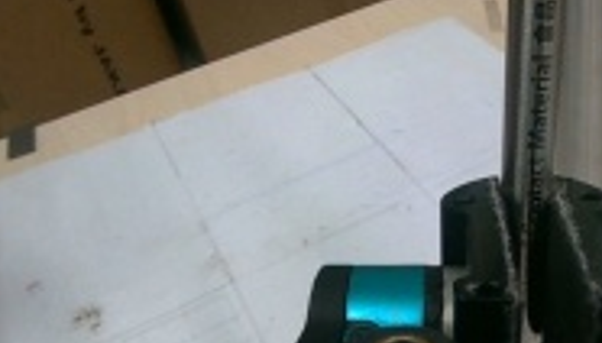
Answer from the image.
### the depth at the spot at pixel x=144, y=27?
71.1 inches

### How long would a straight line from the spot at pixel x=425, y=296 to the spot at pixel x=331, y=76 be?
19.6 inches

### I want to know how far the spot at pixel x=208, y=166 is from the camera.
20.2 inches

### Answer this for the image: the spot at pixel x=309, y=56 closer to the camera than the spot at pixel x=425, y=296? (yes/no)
no

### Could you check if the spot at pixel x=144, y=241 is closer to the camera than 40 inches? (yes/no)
yes

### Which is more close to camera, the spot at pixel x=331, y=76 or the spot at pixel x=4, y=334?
the spot at pixel x=4, y=334

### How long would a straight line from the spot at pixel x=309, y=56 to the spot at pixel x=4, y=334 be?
12.8 inches

